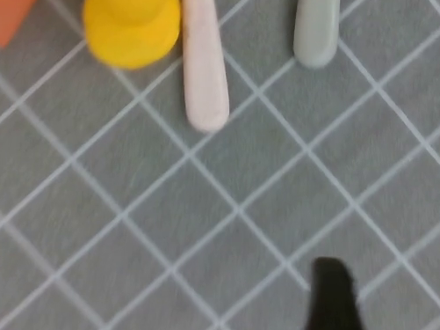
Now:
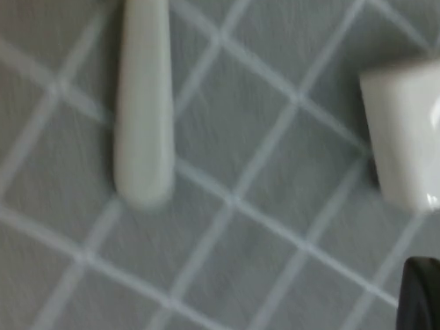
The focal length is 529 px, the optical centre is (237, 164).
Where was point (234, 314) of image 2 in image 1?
[352, 178]
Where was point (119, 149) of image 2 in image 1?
[307, 19]
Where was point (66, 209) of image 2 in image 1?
[257, 57]
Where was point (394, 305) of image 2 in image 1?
out of view
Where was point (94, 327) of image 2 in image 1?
[248, 151]
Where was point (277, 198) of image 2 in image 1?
[412, 96]
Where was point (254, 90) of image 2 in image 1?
[417, 7]
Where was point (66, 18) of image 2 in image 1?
out of view
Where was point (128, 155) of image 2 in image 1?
[313, 24]
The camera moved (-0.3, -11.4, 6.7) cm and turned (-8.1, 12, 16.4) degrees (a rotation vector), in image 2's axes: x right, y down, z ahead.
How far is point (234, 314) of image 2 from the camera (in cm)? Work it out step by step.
Same point in image 1: (352, 178)
Lens distortion: small
Corrected for the turn = (352, 178) rotated by (8.1, -12, -16.4) degrees = (230, 87)
Shift in y = 87 - 314 = -227 px
Pixels from centre = 87 - 164 = -77 px
Depth = (focal length · move down - pixels from centre · move ahead) / shift = (529 · (-11.4) - (-77) · 6.7) / (-227) = (-6030.6 - (-515.9)) / (-227) = -5514.7 / (-227) = 24.3 cm
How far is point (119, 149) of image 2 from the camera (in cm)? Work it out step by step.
Same point in image 1: (307, 19)
Lens distortion: small
Corrected for the turn = (307, 19) rotated by (8.1, -12, -16.4) degrees = (140, -64)
Shift in y = -64 - 149 = -213 px
Pixels from centre = -64 - 164 = -228 px
Depth = (focal length · move down - pixels from centre · move ahead) / shift = (529 · (-11.4) - (-228) · 6.7) / (-213) = (-6030.6 - (-1527.6)) / (-213) = -4503 / (-213) = 21.1 cm
